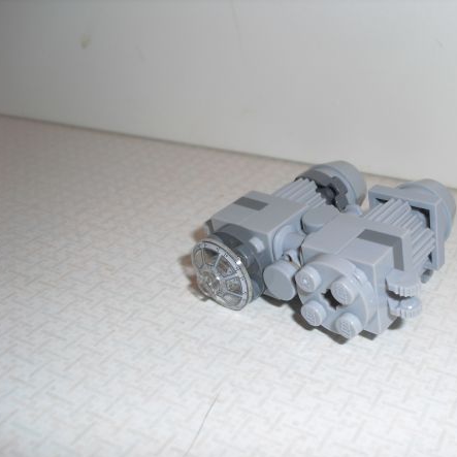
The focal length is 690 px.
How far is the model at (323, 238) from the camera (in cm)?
15.0
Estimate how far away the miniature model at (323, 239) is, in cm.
15.0
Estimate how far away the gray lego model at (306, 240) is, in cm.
15.0
